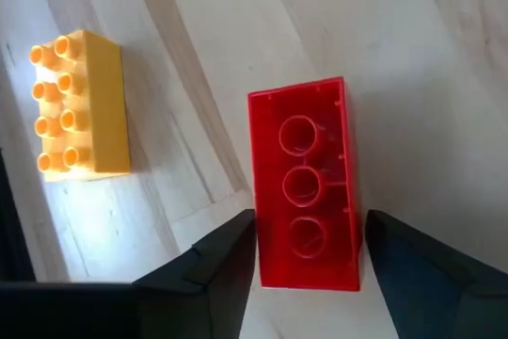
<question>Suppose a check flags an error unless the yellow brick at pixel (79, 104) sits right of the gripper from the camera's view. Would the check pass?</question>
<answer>no</answer>
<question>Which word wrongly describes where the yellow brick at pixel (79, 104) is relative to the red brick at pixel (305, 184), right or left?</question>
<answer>right</answer>
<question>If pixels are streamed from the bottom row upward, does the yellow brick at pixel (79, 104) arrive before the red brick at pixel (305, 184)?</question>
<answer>no</answer>
